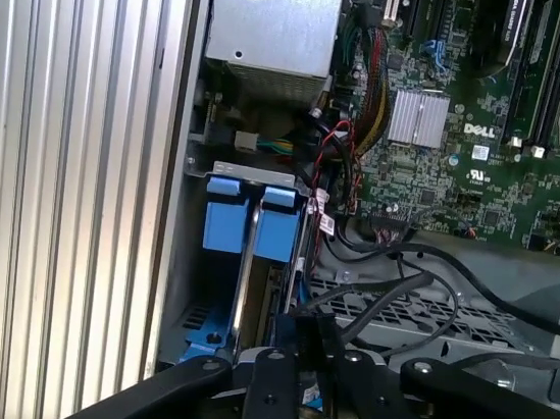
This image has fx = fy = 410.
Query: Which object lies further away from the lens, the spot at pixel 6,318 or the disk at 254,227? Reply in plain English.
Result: It would be the spot at pixel 6,318.
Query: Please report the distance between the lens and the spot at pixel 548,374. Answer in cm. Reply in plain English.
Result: The camera is 28.3 cm from the spot at pixel 548,374.
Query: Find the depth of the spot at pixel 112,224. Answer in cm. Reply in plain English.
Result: Approximately 38.3 cm.
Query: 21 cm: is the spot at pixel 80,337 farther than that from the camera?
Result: Yes
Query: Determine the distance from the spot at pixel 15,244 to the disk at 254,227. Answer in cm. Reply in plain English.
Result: About 29.1 cm.
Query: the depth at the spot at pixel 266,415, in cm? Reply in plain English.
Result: Roughly 8.1 cm from the viewpoint.
